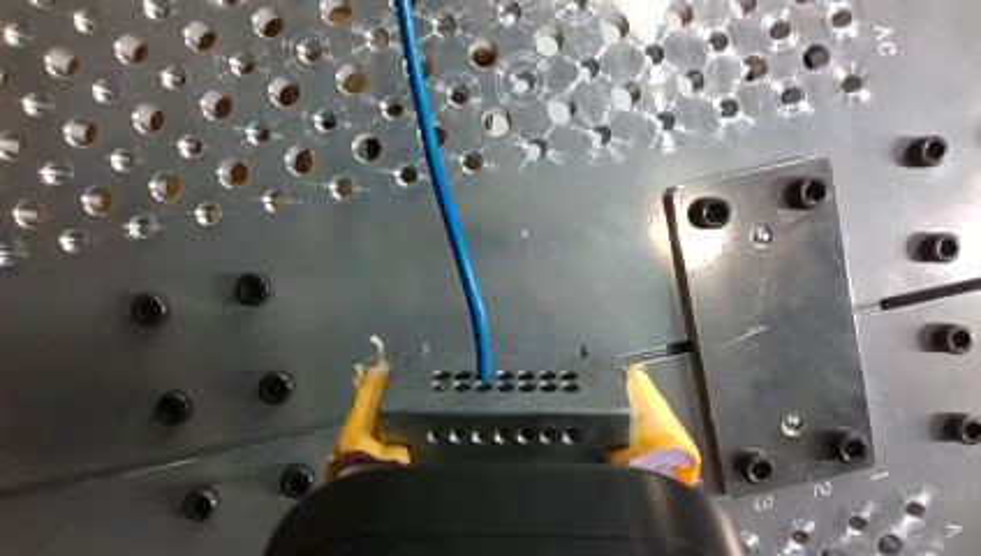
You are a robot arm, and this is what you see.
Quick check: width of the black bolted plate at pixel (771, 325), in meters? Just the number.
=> 0.05
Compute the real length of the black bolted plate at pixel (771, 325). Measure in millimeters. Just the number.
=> 101
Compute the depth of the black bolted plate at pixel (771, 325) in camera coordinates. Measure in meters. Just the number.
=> 0.22
